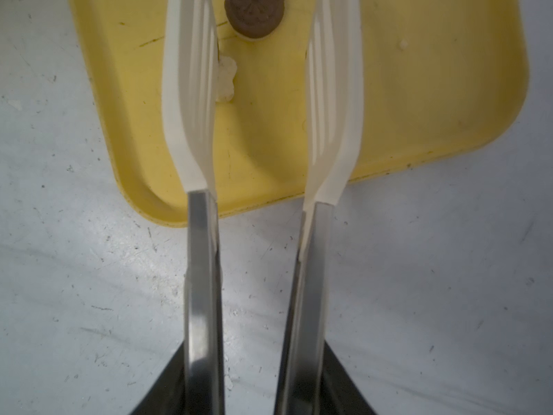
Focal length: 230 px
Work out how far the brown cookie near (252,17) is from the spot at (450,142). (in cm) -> 12.5 cm
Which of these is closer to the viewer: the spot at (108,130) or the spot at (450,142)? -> The spot at (108,130)
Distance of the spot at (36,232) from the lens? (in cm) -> 12.6 cm
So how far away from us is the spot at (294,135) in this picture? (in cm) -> 13.2 cm
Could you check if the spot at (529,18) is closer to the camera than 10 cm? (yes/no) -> No
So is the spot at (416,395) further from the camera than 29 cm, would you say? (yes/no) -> No
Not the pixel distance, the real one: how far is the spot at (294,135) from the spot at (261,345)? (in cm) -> 11.8 cm
